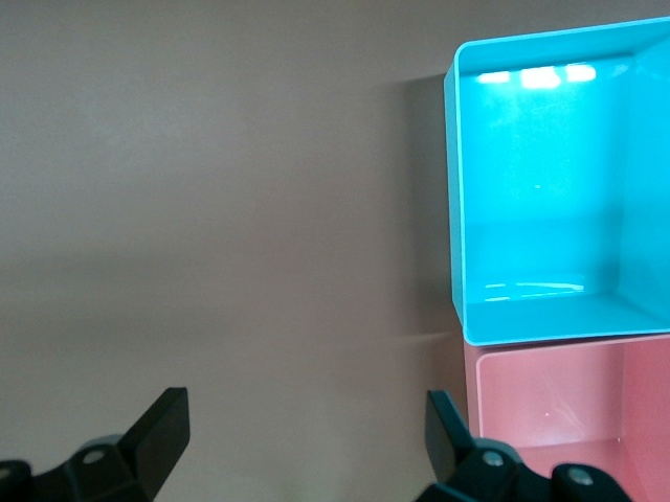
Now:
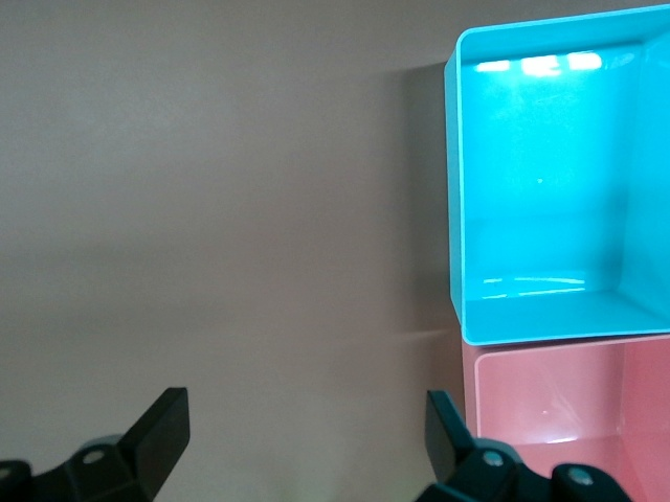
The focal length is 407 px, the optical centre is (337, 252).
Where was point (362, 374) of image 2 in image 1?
[366, 377]
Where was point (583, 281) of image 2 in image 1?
[583, 286]
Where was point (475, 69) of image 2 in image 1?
[476, 80]
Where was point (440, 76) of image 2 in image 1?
[439, 87]
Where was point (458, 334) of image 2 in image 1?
[459, 336]
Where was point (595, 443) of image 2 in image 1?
[596, 446]
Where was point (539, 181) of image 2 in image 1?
[537, 187]
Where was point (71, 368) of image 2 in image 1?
[83, 370]
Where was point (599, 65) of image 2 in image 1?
[593, 76]
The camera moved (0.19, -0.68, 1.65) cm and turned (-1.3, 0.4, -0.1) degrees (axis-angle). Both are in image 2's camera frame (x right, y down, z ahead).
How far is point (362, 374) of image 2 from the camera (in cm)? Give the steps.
Match in image 1: (366, 377)
Lens distortion: small
Corrected for the turn = (366, 377) rotated by (1.3, -0.4, 0.1) degrees = (363, 367)
Shift in y = 367 - 374 = -7 px, too small to triangulate
Estimated depth ≈ 56.6 cm
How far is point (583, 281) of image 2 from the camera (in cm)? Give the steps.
Match in image 1: (583, 286)
Lens distortion: small
Corrected for the turn = (583, 286) rotated by (1.3, -0.4, 0.1) degrees = (579, 277)
Shift in x = 579 - 583 = -4 px, too small to triangulate
Estimated depth ≈ 52.0 cm
